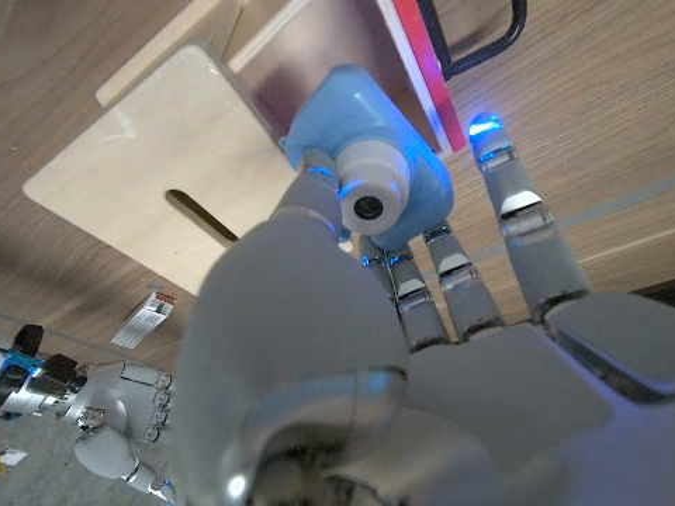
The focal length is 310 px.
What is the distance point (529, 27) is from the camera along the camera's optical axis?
229 millimetres

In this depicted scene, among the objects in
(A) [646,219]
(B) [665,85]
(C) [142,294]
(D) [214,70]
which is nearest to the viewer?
(D) [214,70]

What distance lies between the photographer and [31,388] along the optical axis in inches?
12.92

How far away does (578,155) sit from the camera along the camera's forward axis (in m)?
0.307

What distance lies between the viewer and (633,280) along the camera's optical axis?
469 mm

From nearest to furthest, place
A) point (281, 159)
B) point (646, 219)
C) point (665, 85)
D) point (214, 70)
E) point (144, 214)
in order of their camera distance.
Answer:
point (214, 70) < point (281, 159) < point (144, 214) < point (665, 85) < point (646, 219)

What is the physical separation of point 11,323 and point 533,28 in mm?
787

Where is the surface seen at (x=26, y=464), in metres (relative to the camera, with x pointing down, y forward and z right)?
(0.404, 0.648, -0.645)

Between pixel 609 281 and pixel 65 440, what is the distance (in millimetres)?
1127

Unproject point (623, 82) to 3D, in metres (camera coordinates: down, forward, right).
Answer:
(-0.130, 0.257, 0.237)

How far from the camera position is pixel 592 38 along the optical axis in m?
0.234

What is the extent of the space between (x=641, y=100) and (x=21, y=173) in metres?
0.574

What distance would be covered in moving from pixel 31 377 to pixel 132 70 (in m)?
0.305

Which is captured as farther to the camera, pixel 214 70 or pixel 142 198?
pixel 142 198

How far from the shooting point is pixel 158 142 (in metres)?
0.170

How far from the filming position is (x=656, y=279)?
0.467 metres

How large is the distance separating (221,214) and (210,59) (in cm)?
8.5

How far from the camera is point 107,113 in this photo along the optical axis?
0.160 metres

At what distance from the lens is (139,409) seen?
1.341 feet

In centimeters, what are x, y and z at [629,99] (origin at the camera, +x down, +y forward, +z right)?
(-12.2, 26.7, 25.2)

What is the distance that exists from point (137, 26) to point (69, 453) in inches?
34.31

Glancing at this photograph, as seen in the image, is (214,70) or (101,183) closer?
(214,70)

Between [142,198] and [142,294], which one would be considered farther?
[142,294]
